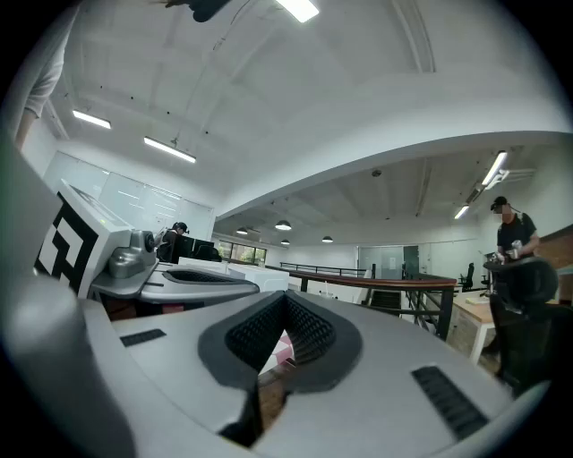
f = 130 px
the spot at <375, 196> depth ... 3548 millimetres
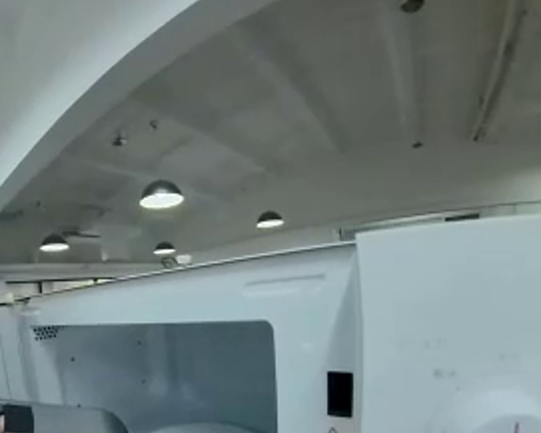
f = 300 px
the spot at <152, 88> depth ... 3116 millimetres
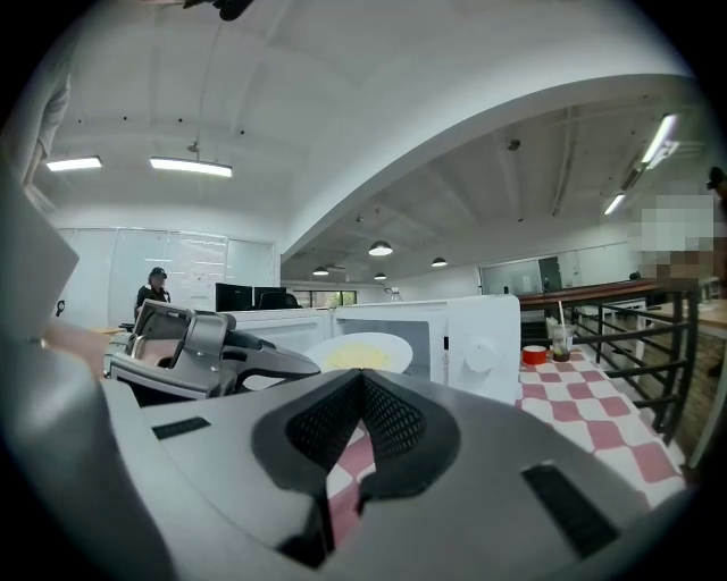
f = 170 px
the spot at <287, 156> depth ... 2445 millimetres
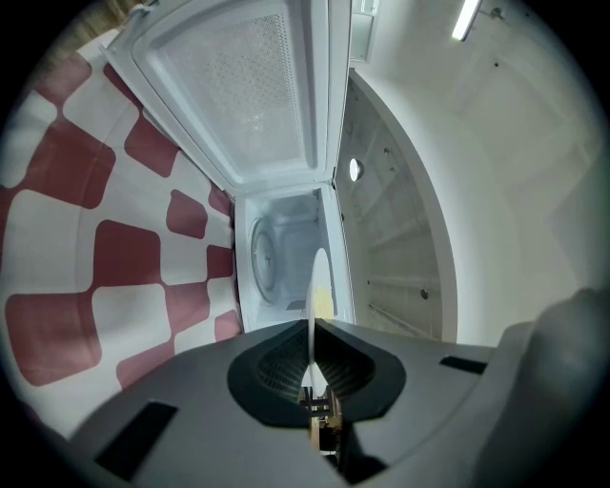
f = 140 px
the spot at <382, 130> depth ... 2674 millimetres
